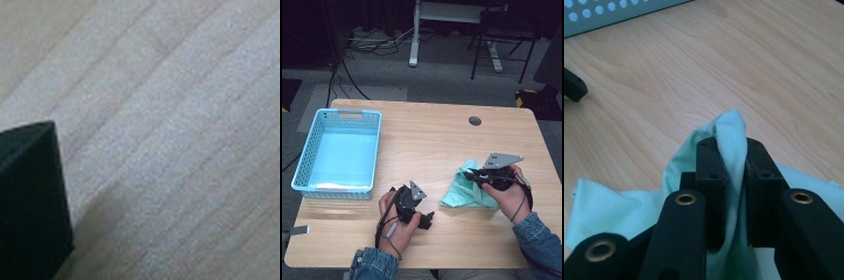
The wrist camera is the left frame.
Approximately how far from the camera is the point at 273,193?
97mm

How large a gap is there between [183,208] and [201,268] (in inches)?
0.45

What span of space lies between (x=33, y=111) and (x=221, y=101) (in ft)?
0.12

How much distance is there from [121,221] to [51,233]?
0.02 m

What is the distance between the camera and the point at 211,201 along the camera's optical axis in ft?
0.33

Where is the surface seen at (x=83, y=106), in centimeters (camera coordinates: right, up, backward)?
(-1.0, 0.7, -11.4)

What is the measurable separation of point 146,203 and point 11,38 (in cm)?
4.8

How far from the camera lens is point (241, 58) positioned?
0.359 ft

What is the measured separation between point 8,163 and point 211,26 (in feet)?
0.19

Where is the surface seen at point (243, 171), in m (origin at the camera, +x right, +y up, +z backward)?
(0.019, -0.006, -0.100)

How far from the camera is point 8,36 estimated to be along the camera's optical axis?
4.92 inches

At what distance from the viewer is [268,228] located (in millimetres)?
94

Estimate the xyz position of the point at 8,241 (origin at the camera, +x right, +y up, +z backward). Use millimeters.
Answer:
(-16, -13, -75)

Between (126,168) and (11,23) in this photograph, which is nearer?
(126,168)

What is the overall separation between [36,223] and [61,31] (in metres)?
0.05

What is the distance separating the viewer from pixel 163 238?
0.10 m

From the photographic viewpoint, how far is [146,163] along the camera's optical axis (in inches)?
4.14

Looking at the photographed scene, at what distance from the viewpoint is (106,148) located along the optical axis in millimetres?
108

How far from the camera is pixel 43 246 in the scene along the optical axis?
82 millimetres
